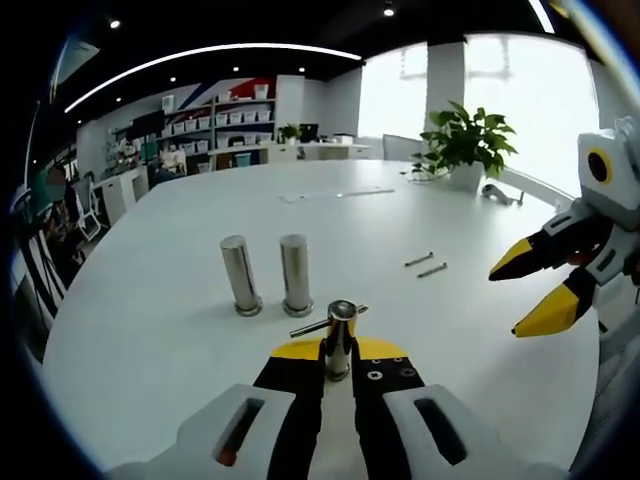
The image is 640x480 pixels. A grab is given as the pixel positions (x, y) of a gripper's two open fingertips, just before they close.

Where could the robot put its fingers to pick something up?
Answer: [[214, 281], [265, 269]]

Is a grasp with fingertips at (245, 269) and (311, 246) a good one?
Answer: No

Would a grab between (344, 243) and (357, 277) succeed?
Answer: No

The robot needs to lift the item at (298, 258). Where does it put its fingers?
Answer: [[272, 259], [323, 292]]

